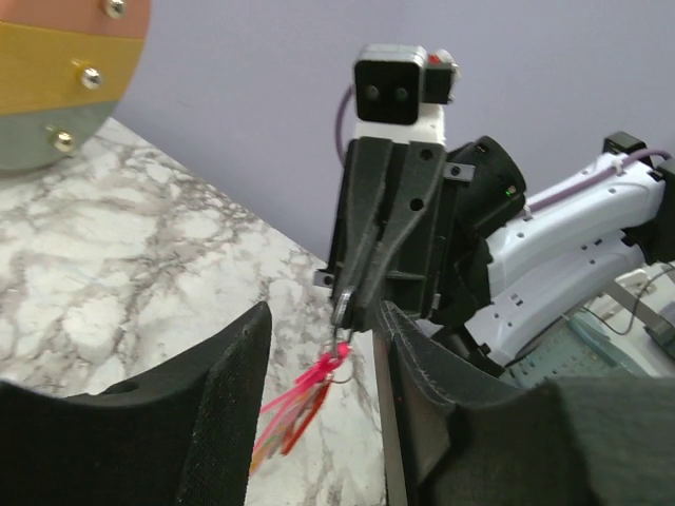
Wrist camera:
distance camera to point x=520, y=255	37 centimetres
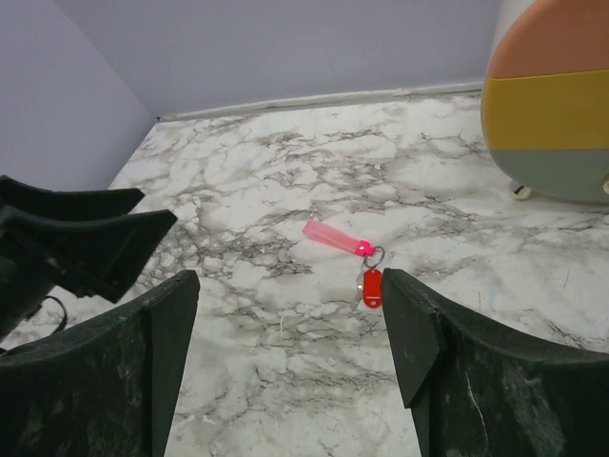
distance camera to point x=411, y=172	52 centimetres
